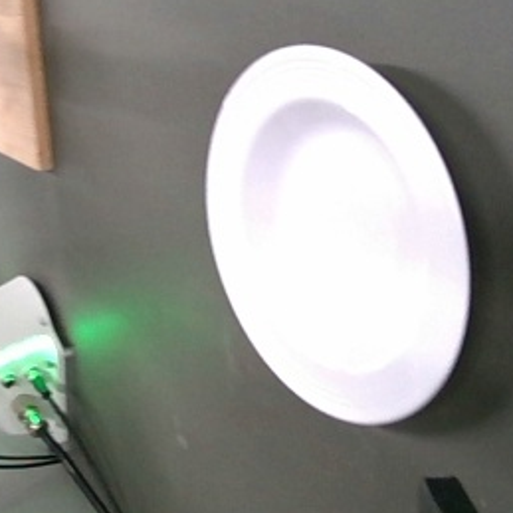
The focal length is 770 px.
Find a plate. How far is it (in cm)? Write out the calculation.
Location: (341, 230)
Endpoints: (276, 50), (400, 420)
Span in the image = √((400 - 276)² + (420 - 50)²) = 390 px
Real span ≈ 21.3 cm
Depth = focal length × real span / span in the image = 770 × 21.3 / 390 = 42.1 cm
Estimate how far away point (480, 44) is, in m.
0.36
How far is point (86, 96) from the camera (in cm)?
72.7
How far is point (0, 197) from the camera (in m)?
1.00
